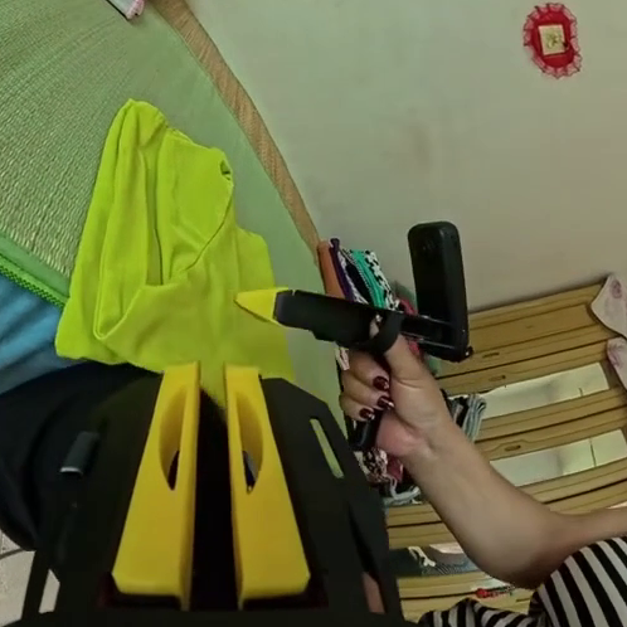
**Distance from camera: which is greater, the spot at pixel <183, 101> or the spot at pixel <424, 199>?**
spot at pixel <424, 199>

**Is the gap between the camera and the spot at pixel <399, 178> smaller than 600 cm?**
Yes

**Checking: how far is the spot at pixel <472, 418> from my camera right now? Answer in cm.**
263.0

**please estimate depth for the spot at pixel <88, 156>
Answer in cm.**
49.6

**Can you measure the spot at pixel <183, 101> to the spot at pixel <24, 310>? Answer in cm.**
96.3

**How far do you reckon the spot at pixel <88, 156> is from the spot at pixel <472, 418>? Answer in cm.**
288.5

